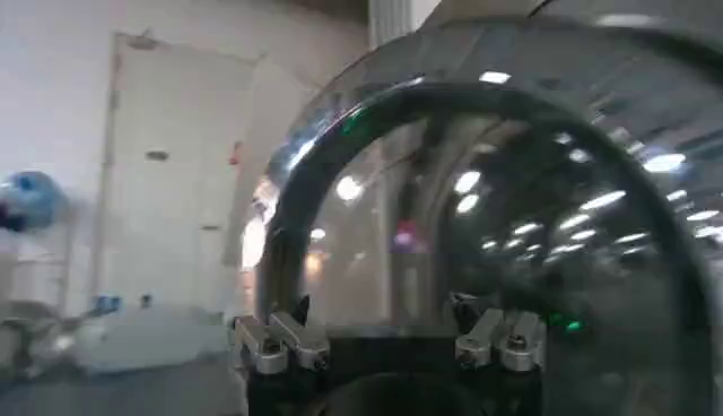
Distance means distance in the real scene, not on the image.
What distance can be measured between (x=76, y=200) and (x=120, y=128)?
675mm

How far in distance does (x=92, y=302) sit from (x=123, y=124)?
1449mm

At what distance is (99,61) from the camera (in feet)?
9.918

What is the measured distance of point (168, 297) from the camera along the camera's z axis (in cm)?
304.2

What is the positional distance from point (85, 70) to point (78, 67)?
0.050 metres

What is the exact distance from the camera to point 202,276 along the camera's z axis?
3.165 m

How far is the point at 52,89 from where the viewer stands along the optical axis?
2866 millimetres

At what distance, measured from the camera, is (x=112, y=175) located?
2982mm

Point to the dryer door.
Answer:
(508, 227)

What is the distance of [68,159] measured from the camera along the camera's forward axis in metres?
2.865

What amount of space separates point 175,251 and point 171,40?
74.26 inches

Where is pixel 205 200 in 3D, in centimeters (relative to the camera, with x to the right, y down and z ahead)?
(-140.8, -11.3, 325.2)

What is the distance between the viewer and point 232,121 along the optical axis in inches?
134.72

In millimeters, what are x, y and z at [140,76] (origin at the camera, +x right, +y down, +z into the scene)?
(-1926, -1179, 3139)

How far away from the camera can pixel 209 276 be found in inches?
125.44
